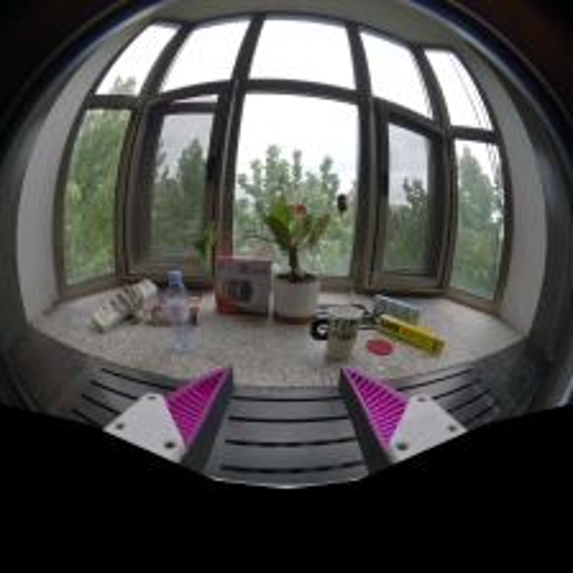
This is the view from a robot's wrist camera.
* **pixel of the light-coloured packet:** (x=118, y=308)
